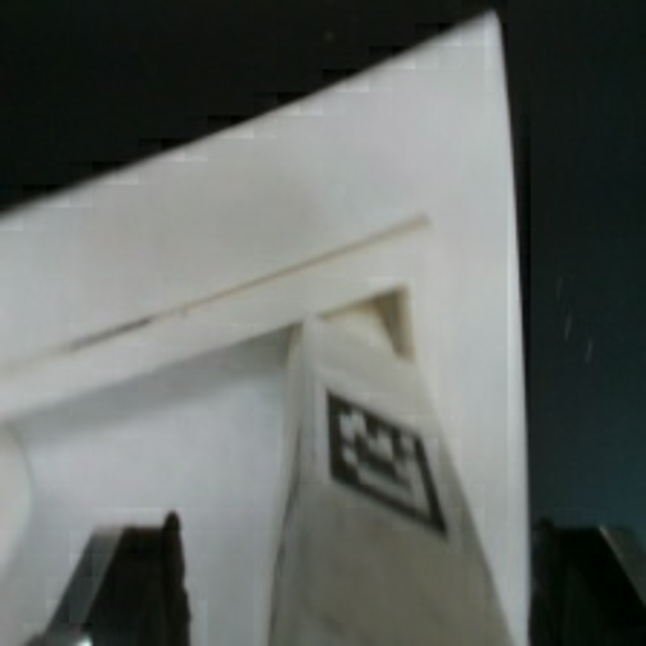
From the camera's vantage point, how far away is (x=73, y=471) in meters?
0.145

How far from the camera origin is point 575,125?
0.137 m

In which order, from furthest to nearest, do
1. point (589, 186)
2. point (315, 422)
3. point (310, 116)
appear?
point (589, 186), point (310, 116), point (315, 422)

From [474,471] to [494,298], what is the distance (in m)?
0.027

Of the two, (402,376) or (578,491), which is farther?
(578,491)

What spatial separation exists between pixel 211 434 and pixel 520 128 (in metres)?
0.108

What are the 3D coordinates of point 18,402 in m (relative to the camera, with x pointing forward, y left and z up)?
(0.115, 0.078, -0.012)

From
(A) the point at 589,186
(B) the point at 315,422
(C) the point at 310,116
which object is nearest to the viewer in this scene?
(B) the point at 315,422

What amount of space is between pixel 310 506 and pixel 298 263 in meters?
0.049

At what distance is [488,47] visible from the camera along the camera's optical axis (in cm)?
10.5

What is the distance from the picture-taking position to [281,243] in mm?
111

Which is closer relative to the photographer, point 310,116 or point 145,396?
point 310,116

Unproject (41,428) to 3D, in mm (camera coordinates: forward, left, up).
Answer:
(142, 89, -19)

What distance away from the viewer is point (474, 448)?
0.121 m

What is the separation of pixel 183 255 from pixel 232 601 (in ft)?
0.254

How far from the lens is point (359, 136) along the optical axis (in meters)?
0.107

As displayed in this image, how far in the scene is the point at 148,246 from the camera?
110mm

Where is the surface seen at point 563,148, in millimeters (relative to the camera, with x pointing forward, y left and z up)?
(138, -71, 29)

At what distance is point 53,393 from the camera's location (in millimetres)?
114

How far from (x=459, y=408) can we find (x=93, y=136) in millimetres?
111

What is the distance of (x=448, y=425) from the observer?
12.0cm

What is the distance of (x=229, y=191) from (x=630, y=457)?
5.58 inches

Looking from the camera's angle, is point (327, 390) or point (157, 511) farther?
point (157, 511)
